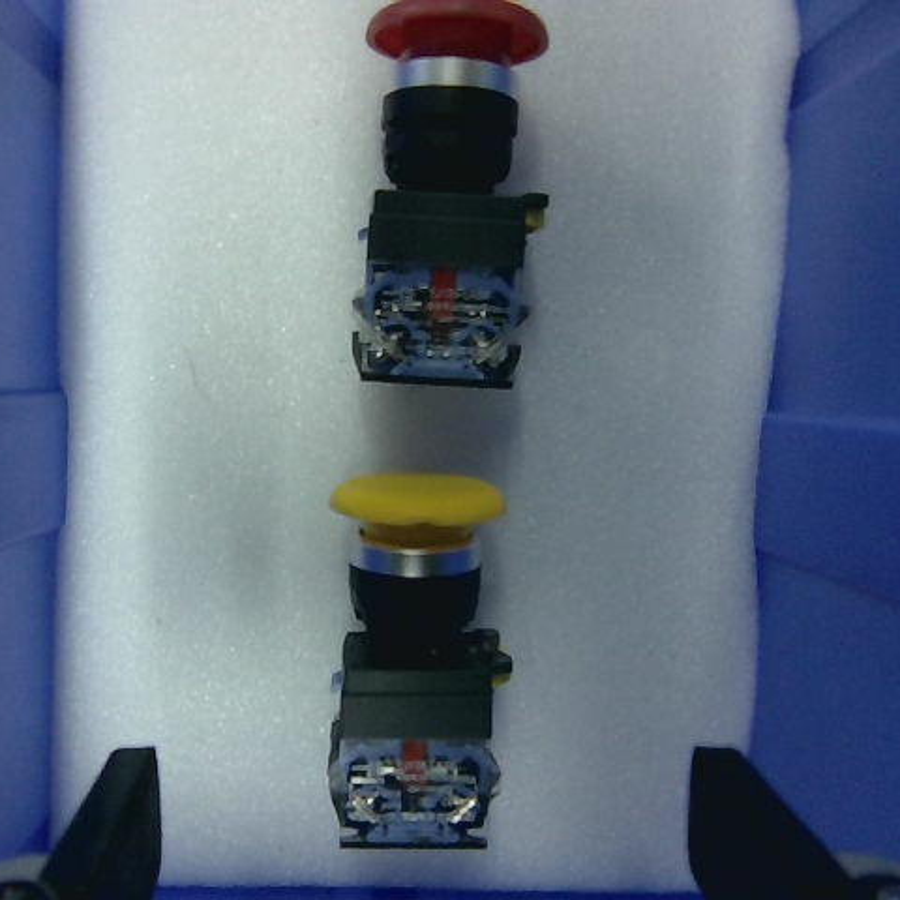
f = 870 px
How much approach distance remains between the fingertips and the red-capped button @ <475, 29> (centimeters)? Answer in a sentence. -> Along the gripper's pointing direction, the red-capped button @ <475, 29> lies ahead of the fingertips by 2.9 centimeters.
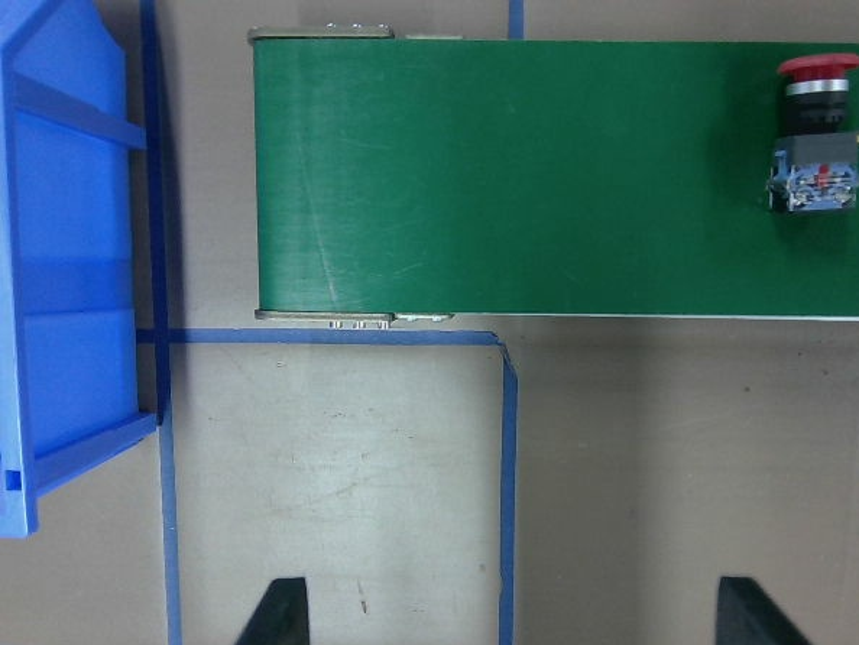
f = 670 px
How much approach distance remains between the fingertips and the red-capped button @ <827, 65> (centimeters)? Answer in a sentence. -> Along the gripper's pointing direction, the red-capped button @ <827, 65> lies ahead of the fingertips by 20.3 centimeters.
